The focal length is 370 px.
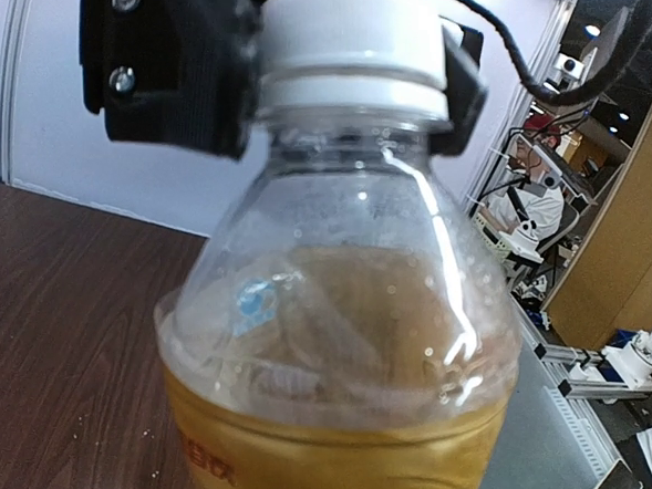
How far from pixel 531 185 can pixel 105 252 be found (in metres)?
0.88

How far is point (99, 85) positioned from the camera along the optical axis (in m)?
0.09

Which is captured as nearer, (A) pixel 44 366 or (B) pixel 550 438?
(A) pixel 44 366

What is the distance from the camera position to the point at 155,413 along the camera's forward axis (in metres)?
0.34

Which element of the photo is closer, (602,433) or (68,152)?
(602,433)

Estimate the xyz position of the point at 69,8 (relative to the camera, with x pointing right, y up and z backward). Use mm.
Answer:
(-498, 459, -504)

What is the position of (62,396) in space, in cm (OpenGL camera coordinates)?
(-28.4, -15.9, -30.8)

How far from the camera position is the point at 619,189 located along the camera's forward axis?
89.85 inches

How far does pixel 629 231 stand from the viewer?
2.10m

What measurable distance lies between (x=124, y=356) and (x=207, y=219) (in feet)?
1.24

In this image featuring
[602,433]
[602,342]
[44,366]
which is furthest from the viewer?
[602,342]

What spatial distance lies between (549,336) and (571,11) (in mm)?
2562

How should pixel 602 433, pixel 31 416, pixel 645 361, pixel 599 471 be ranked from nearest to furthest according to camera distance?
pixel 31 416 → pixel 599 471 → pixel 602 433 → pixel 645 361

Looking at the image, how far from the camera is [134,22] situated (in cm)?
7.2

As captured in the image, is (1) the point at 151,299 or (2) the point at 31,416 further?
(1) the point at 151,299

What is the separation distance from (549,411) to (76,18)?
3.779ft

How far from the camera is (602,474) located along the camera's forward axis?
426 mm

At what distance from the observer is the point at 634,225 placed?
2.07 m

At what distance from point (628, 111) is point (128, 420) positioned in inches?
223.96

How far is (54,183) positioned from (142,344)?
0.50 metres

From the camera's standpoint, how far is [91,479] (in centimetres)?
25.0

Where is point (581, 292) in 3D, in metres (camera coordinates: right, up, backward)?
(2.013, -0.365, -2.444)

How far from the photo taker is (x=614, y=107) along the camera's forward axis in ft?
12.58
